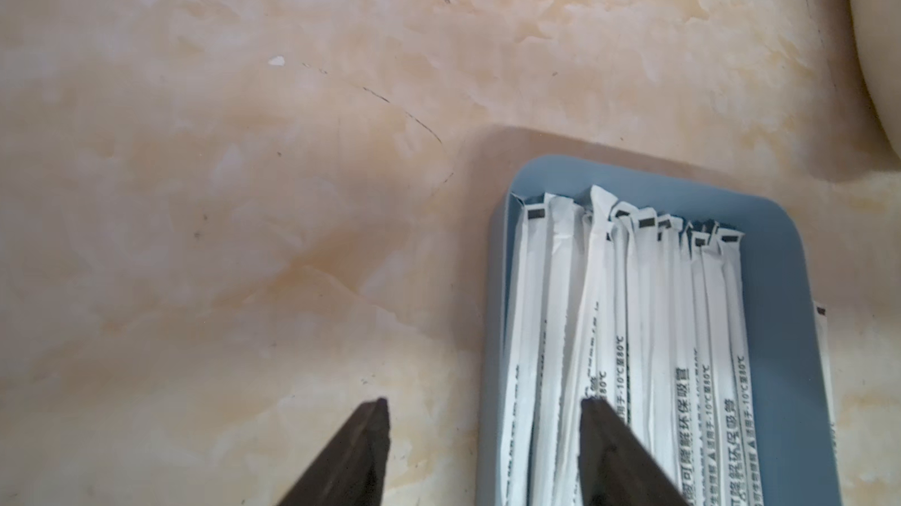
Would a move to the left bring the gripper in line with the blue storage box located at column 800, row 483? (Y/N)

N

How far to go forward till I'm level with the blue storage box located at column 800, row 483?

roughly 0.053 meters

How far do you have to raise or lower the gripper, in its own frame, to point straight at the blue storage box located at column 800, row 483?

down 0.124 meters

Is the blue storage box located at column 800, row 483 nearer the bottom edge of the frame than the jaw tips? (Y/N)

Y

